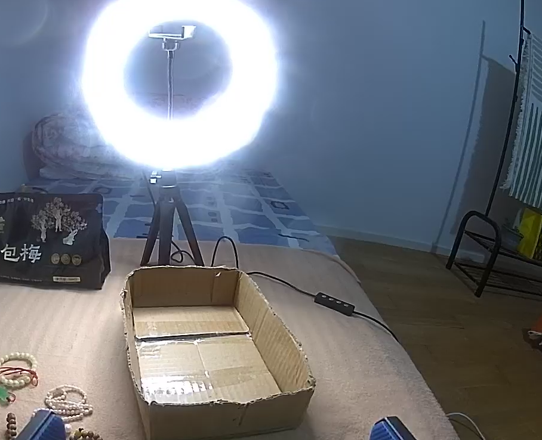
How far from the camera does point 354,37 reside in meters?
1.76

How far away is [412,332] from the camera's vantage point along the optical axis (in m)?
1.26

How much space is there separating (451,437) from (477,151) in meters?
2.17

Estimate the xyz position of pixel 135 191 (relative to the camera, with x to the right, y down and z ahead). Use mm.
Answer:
(-439, -108, 1153)

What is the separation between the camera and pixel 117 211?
93.2 cm

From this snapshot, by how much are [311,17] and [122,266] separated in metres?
1.65

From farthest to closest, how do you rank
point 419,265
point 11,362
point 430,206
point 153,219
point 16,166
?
1. point 430,206
2. point 419,265
3. point 16,166
4. point 153,219
5. point 11,362

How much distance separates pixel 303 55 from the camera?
176.0 cm

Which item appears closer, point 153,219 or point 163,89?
point 163,89

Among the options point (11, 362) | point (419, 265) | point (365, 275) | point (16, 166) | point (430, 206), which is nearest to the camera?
point (11, 362)

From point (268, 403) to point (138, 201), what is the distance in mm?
877

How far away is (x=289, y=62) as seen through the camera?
5.774 ft

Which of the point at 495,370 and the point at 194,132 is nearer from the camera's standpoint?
the point at 194,132

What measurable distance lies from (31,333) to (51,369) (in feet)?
0.28

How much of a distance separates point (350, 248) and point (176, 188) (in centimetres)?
155.3

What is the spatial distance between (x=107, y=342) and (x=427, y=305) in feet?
4.71

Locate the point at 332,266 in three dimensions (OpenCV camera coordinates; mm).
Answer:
(135, 98, 797)

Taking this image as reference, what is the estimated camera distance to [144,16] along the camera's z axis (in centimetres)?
44.9

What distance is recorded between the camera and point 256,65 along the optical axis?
485 millimetres

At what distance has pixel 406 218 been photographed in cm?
216.2

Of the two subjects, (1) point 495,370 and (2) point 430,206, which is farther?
(2) point 430,206

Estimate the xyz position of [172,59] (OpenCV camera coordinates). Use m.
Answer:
(-0.132, -0.244, 0.494)

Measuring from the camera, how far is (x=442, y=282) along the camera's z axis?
1.79 meters
